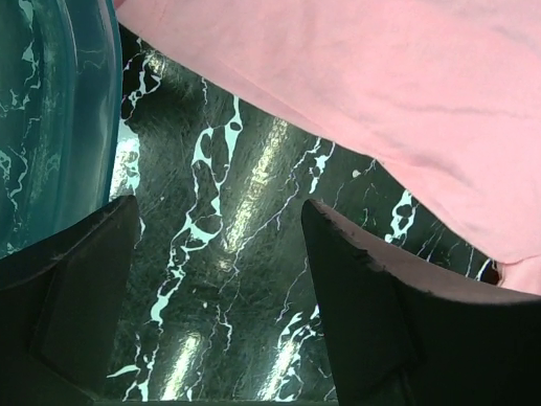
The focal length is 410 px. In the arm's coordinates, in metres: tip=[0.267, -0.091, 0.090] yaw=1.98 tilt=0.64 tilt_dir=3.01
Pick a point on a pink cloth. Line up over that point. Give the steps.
Pink cloth: pixel (391, 28)
Spot straight below the gripper: (166, 148)
Offset right in the image ≈ 0.140 m
Offset up in the image ≈ 0.064 m
Image right, in the arm's axes = (cos(yaw), sin(yaw)) = (cos(1.98), sin(1.98)) = (-0.398, 0.917)
Image up, in the arm's axes = (-sin(yaw), cos(yaw)) = (-0.917, -0.398)
Move = offset right · image right + offset up · image up = 0.140 · (-0.398, 0.917) + 0.064 · (-0.917, -0.398) = (-0.114, 0.103) m
Goal = tip + move = (0.267, -0.091) + (-0.114, 0.103) = (0.153, 0.012) m
Distance to move = √((-0.114)² + 0.103²) = 0.154 m
Lined up before moving (within 0.02 m)? 0.154 ≥ 0.02, so no
